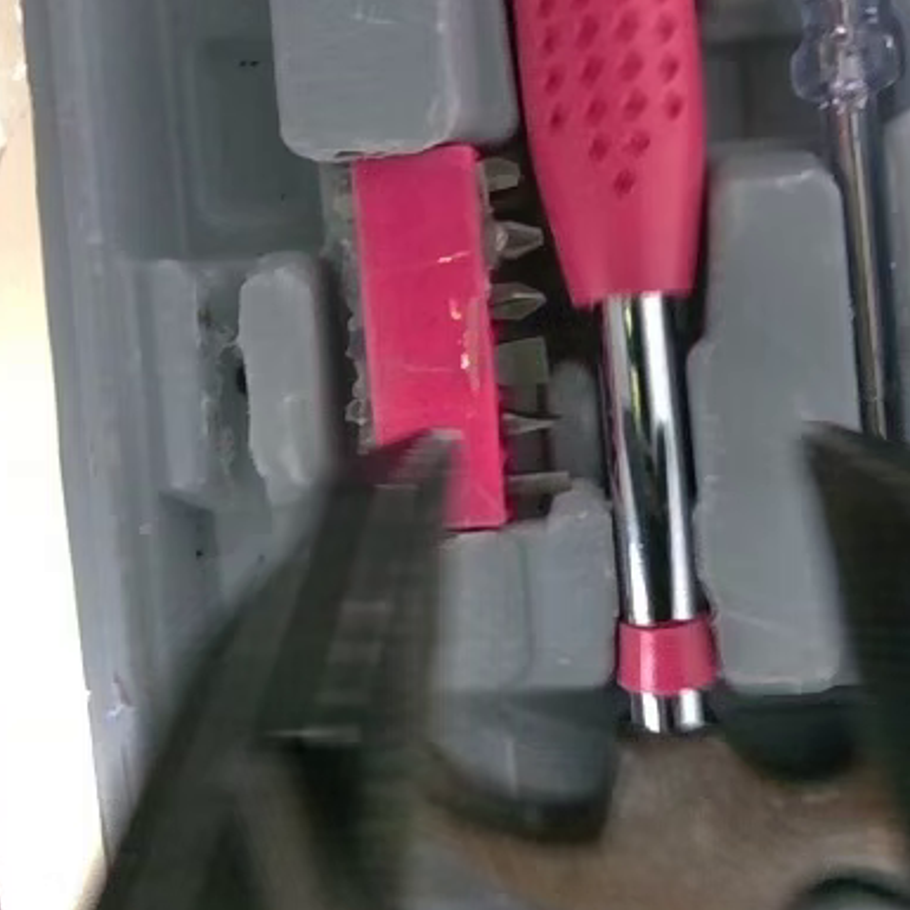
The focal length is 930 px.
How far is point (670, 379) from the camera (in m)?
0.113
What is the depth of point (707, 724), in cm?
11.5
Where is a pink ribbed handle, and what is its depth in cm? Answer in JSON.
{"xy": [608, 29], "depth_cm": 10.8}
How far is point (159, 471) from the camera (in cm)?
11.6
